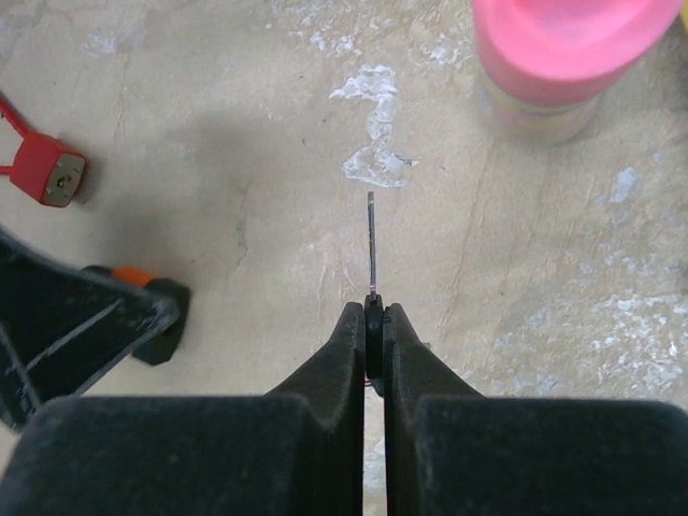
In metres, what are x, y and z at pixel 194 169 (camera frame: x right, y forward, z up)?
(-0.081, 0.262, 0.048)

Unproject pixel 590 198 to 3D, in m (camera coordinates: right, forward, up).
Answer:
(0.110, 0.200, 0.027)

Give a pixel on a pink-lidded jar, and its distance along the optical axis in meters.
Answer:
[561,54], 0.090 meters

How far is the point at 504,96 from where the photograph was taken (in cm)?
13.0

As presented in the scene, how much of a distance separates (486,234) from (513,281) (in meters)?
0.025

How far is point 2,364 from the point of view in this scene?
0.570ft

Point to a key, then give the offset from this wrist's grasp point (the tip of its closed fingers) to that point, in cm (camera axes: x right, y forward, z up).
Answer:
(372, 242), offset (0.4, 8.4, 2.5)

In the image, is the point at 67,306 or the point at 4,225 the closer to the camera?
the point at 67,306

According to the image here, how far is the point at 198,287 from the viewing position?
27.0 centimetres

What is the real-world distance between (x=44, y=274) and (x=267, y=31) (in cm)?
15.2

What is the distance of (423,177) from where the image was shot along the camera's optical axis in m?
0.223

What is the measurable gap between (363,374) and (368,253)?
14.9 cm

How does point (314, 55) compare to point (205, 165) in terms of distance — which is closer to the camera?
point (314, 55)

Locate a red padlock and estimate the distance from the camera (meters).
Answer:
[47, 172], 0.265 meters

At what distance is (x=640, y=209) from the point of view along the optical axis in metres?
0.194

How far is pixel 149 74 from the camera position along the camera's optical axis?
26.4cm

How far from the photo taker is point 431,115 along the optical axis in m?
0.218

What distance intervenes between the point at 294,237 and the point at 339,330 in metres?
0.135

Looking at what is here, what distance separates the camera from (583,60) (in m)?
0.090

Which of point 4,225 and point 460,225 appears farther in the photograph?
point 4,225
